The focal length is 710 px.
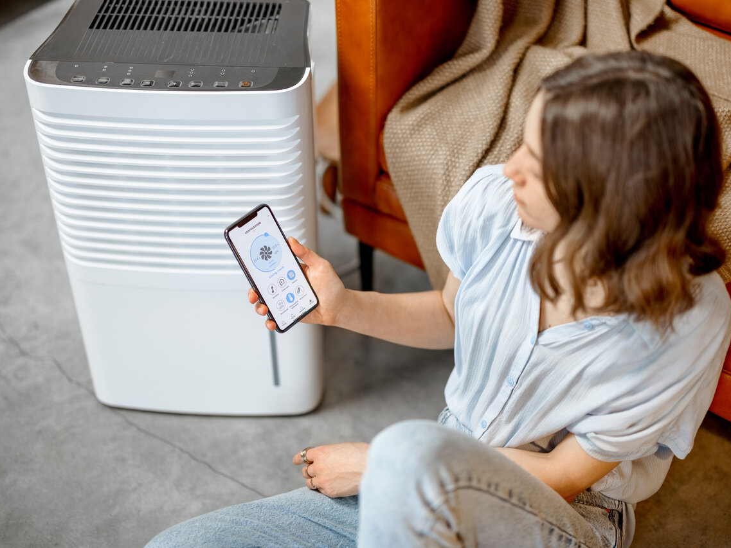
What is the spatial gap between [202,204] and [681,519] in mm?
935

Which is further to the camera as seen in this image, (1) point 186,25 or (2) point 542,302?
(1) point 186,25

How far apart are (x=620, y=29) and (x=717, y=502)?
840mm

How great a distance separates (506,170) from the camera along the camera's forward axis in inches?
26.4

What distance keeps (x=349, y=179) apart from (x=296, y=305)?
1.52ft

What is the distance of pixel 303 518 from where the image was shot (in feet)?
2.76

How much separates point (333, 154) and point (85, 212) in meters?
0.57

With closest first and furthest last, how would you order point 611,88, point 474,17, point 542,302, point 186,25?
point 611,88 < point 542,302 < point 186,25 < point 474,17

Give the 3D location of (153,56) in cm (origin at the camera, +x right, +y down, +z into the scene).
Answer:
(-28, -29, 94)

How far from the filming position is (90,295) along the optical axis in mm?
1120

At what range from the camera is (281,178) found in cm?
97

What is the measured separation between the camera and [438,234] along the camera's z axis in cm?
88

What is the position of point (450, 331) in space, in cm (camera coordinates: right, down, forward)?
(12, 8, 97)

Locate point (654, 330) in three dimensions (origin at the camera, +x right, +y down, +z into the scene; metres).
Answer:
(0.28, 0.05, 0.68)

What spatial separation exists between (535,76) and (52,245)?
1163 millimetres

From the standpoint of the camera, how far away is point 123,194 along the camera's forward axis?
98cm

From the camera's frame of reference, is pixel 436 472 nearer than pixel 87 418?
Yes

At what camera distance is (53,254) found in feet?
5.39

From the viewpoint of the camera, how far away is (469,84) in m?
1.22

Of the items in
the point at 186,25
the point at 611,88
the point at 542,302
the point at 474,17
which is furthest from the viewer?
the point at 474,17

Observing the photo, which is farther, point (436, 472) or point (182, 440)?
point (182, 440)

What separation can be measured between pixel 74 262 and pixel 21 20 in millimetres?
1813

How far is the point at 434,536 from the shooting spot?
2.05ft
